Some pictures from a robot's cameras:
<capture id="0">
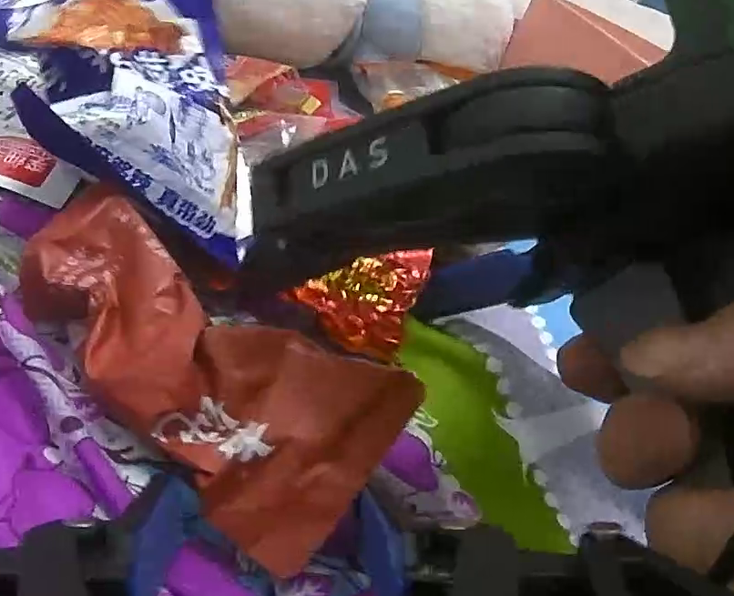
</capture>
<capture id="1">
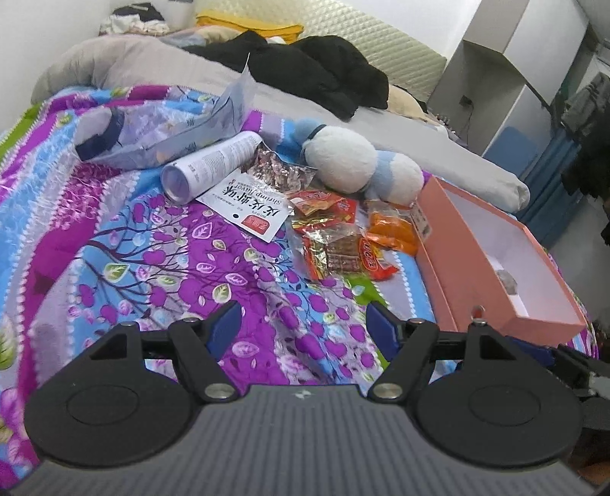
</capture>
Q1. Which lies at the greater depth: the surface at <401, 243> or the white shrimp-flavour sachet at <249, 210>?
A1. the surface at <401, 243>

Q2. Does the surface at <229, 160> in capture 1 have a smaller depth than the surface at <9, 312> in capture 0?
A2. nope

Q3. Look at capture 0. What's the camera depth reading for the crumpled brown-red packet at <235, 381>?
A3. 167mm

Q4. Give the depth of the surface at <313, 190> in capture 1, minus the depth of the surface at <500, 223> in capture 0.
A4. 291mm

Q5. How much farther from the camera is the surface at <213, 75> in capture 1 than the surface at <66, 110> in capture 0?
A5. 371mm

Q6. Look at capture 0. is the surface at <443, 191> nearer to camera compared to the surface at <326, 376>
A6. yep

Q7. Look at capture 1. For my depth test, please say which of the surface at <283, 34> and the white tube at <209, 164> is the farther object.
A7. the surface at <283, 34>

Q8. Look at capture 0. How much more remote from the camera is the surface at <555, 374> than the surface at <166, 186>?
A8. 62mm

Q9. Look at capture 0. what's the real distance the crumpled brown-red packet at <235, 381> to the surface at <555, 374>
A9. 164mm

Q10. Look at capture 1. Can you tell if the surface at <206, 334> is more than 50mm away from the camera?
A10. yep

